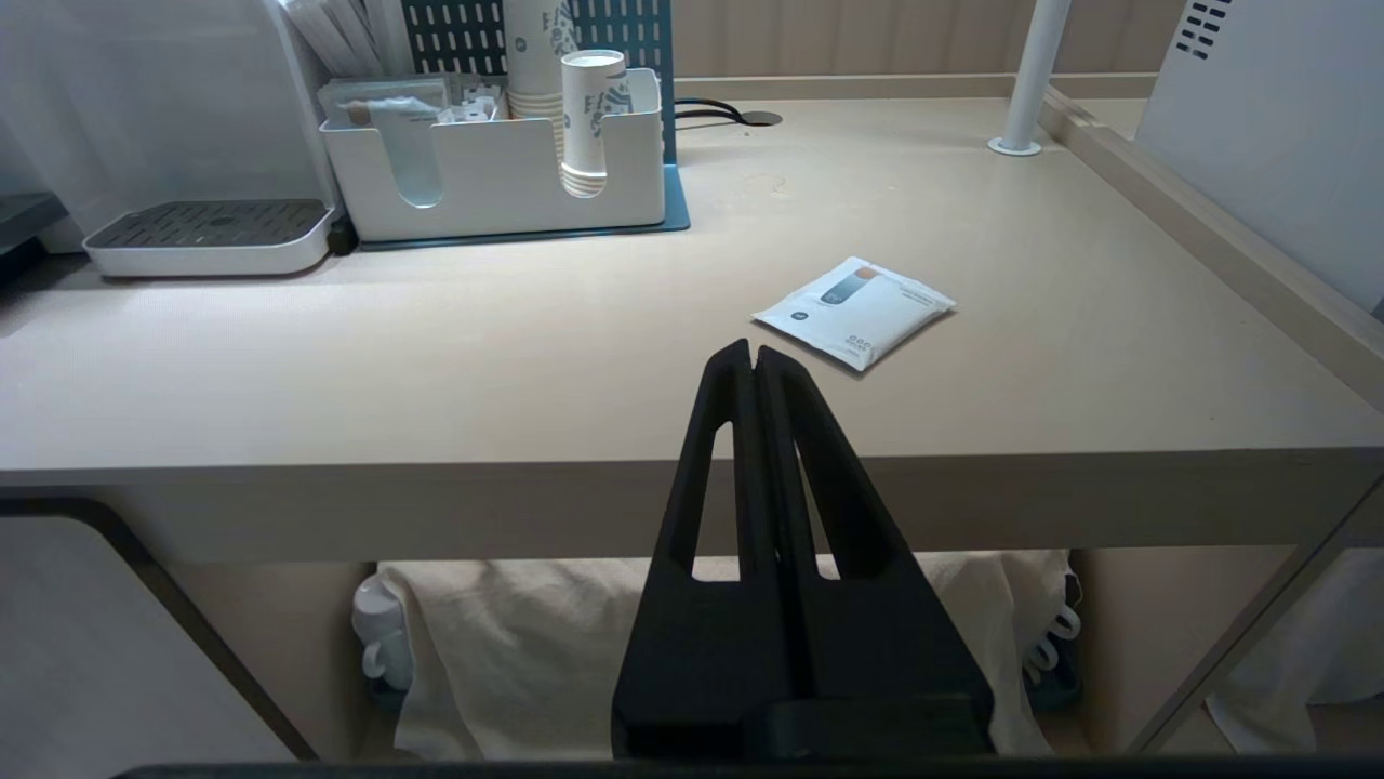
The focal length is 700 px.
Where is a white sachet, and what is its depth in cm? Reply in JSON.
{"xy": [862, 306], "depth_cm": 52.8}
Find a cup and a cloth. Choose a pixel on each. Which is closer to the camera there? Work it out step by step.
Cup: pixel (593, 68), depth ≈ 56.8 cm
Cloth: pixel (521, 623), depth ≈ 74.0 cm
Comparison: 56.8 < 74.0
Closer to the camera: cup
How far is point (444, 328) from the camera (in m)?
0.527
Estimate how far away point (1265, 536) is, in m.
0.478
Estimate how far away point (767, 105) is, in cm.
91.7
